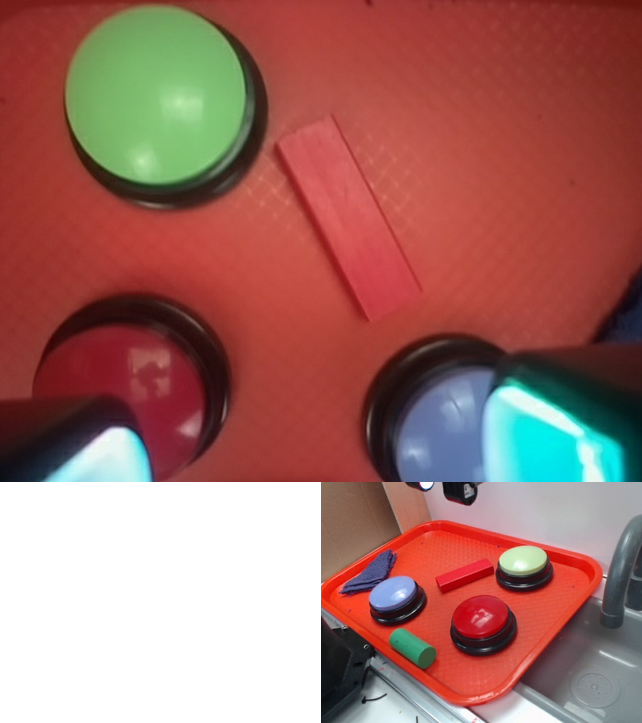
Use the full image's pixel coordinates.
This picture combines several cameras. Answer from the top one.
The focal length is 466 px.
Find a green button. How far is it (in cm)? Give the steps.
Pixel: (159, 97)
Edges: (126, 9), (183, 181)
Span in the image = √((183 - 126)² + (181 - 9)²) = 181 px
Physical span ≈ 7.0 cm
Depth = focal length · physical span / span in the image = 466 · 7.0 / 181 = 18.0 cm
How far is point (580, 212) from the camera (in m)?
0.230
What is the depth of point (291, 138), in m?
0.199
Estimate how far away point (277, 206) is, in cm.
21.4
